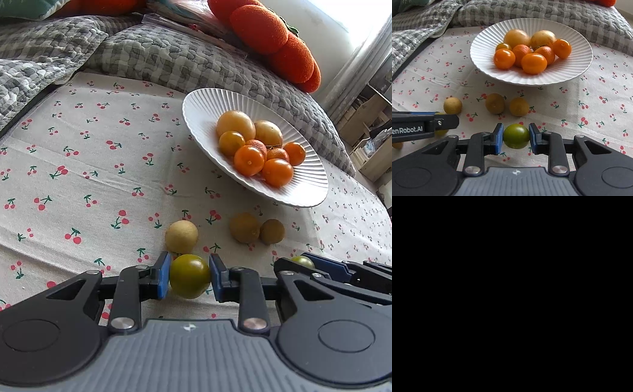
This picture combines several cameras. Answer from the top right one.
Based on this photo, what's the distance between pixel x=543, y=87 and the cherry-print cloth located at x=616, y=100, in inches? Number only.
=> 5.2
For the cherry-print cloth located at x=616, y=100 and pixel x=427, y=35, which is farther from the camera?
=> pixel x=427, y=35
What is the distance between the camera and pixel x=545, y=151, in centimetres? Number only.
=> 9.8
